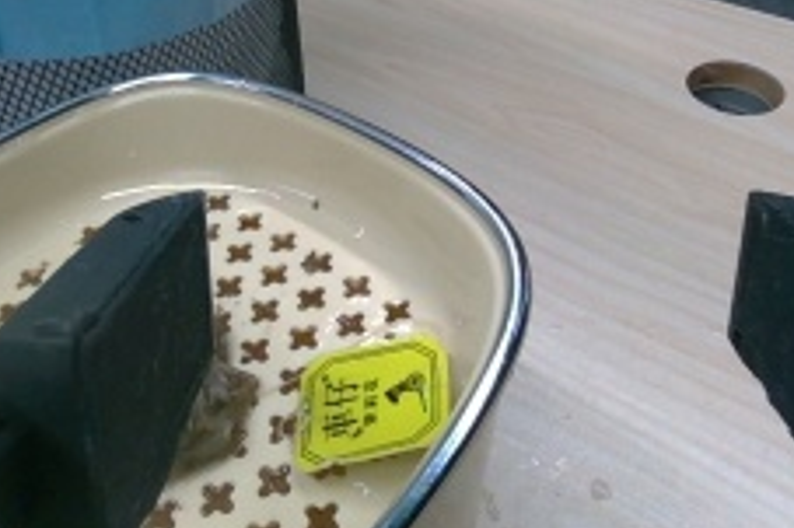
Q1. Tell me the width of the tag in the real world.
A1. 3.1 cm.

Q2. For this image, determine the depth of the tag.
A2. 15.4 cm.

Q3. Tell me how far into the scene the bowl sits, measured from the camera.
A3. 19.1 cm.

